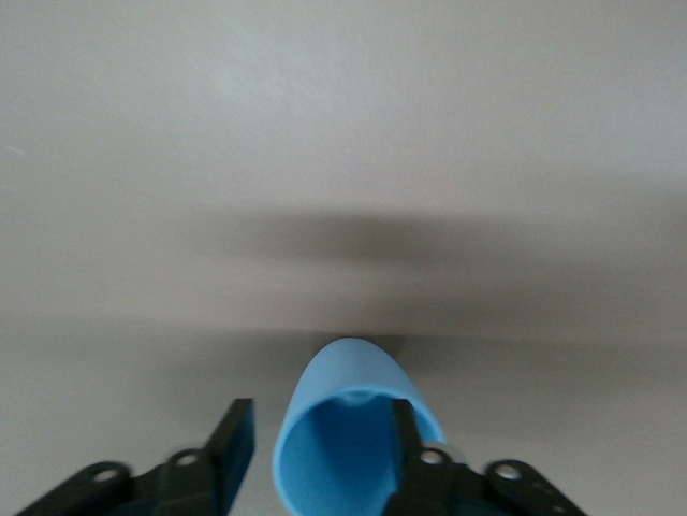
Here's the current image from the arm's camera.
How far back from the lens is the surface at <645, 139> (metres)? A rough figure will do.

Close to 0.26 metres.

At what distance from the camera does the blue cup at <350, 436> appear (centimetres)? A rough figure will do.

26 centimetres.

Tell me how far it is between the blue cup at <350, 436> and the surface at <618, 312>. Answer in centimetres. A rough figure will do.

~20 centimetres

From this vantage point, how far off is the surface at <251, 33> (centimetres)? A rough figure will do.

It's roughly 24 centimetres from the lens.

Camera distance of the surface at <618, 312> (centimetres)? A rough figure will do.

The surface at <618, 312> sits about 28 centimetres away.

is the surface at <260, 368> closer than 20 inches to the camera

Yes

